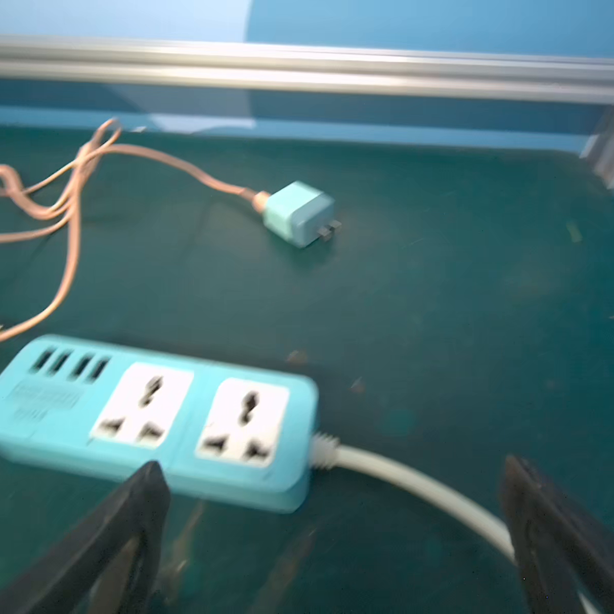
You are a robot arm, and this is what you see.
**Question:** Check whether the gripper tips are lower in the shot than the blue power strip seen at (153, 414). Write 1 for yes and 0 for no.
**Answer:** 1

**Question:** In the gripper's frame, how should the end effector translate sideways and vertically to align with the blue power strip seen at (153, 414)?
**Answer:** left by 8.3 cm, down by 3.5 cm

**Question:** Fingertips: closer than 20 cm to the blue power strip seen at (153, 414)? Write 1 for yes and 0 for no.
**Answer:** 1

